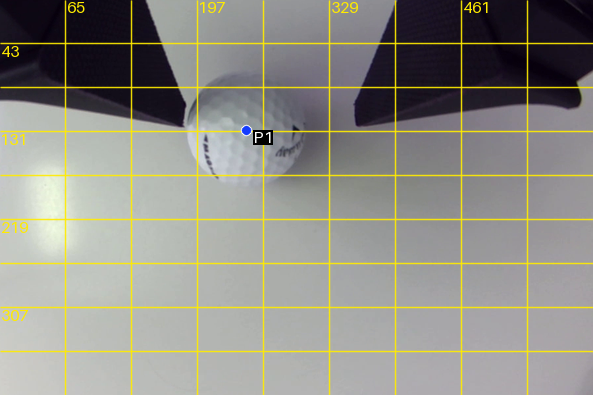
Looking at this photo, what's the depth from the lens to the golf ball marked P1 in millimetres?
~95 millimeters.

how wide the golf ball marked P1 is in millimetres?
~41 millimeters.

